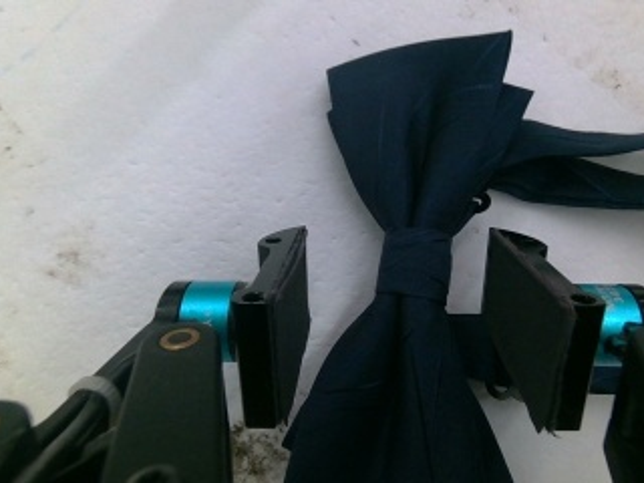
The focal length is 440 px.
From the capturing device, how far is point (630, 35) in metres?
0.121

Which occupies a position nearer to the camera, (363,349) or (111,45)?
(363,349)

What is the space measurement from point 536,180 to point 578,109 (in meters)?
0.026

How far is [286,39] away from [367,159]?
0.164ft

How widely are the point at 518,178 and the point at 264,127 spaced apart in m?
0.074

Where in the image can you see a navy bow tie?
(421, 272)

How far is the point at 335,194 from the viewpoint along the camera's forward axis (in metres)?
0.125

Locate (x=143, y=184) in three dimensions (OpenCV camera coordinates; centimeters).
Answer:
(-5.2, -1.7, 13.2)

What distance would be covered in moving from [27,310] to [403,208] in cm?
11.1

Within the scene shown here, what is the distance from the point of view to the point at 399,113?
0.369 feet

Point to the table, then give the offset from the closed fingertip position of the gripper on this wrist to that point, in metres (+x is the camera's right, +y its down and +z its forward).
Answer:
(79, 131), offset (-0.091, -0.041, 0.025)

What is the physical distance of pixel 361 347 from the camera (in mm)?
88

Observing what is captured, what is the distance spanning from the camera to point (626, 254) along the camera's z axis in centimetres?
11.3

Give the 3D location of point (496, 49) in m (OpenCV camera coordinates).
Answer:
(0.040, -0.044, 0.096)

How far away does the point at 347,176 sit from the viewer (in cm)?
12.5

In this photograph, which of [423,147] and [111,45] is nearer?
[423,147]

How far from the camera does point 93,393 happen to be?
6.3 centimetres

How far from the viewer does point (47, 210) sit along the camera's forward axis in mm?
135

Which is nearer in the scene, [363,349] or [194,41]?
[363,349]
